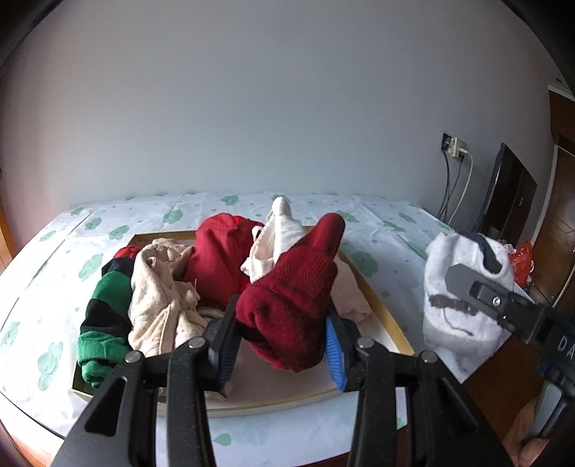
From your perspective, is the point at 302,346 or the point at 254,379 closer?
the point at 302,346

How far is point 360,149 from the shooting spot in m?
0.56

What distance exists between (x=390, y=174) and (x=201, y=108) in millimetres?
581

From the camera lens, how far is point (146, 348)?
11.1cm

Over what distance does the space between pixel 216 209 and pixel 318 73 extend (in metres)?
0.44

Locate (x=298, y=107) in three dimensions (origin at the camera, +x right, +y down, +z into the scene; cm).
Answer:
(4.2, -35.3, 47.9)

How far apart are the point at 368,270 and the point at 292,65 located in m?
0.51

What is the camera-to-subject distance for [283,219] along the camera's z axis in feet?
0.66

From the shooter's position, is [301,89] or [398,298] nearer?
[398,298]

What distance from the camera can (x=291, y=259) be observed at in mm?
107

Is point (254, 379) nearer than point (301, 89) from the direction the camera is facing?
Yes

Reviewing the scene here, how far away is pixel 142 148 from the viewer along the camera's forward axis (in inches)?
17.93

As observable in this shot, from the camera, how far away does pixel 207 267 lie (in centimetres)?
20.3

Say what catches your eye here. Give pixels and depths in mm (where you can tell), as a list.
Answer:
- white sheet (395, 223): 482 mm
- crumpled cream dotted garment (162, 302): 140 mm
- wall socket (455, 146): 585 mm
- red garment (219, 259): 212 mm
- white sock (462, 328)
- dark red knit sock (291, 302): 92 mm

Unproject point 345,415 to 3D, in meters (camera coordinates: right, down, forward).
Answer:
(0.051, 0.136, 0.132)

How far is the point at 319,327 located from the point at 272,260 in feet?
0.31

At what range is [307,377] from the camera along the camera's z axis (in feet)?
0.53

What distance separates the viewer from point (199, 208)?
1.495 ft
